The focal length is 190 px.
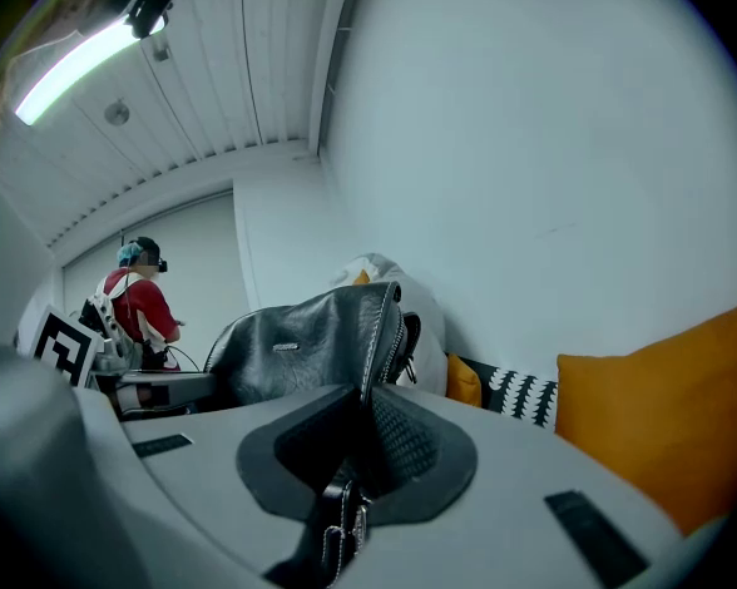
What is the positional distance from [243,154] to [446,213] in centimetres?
225.7

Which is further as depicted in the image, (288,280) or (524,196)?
(288,280)

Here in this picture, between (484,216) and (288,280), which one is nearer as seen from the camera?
(484,216)

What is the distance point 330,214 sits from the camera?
1.823m

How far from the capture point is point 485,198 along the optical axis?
444mm

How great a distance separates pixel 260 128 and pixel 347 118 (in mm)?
1043

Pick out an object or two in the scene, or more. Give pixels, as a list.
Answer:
- backpack (301,342)
- stitched strap (339,530)

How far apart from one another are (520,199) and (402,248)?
0.581 meters

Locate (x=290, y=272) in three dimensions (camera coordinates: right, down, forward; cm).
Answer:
(-71.8, -20.0, 165.6)

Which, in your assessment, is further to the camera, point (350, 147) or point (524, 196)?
point (350, 147)

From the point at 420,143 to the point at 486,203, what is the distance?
37.7 centimetres

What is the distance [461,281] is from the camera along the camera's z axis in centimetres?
60.8

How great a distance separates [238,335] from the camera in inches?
7.29

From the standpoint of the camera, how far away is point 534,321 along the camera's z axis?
1.279 feet

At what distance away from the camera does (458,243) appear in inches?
23.03

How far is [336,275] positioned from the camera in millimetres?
872

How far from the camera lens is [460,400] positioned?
46.9 centimetres

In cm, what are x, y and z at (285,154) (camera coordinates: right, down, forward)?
(-90.7, -153.0, 168.8)
